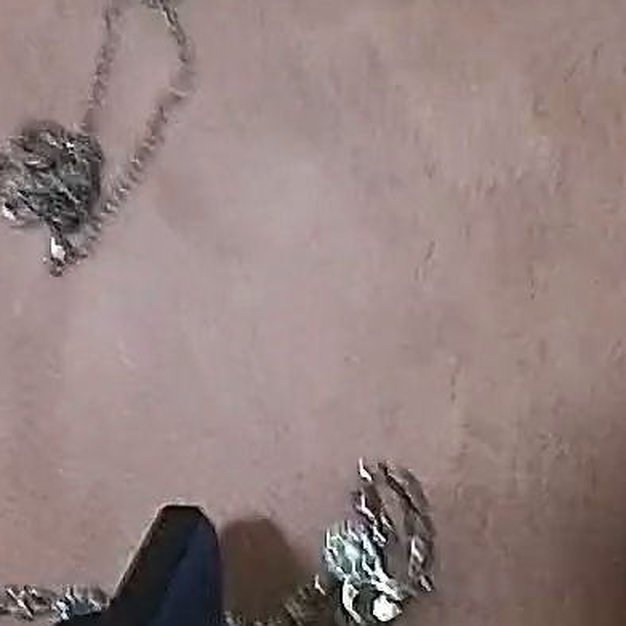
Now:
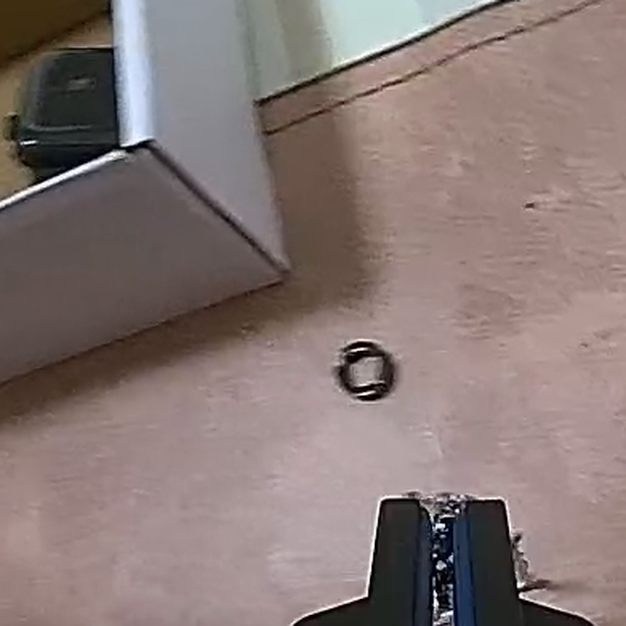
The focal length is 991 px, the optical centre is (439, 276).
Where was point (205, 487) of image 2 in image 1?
out of view
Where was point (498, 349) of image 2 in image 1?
out of view
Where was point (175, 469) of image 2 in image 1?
out of view
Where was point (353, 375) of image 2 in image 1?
out of view
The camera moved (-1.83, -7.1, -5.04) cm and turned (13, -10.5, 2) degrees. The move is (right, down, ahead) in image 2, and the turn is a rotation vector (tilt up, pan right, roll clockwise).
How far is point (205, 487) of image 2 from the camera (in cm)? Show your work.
Match in image 1: out of view, so can't triangulate
Depth ≈ 23.0 cm
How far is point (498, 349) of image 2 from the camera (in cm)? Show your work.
Match in image 1: out of view, so can't triangulate
Depth ≈ 22.3 cm
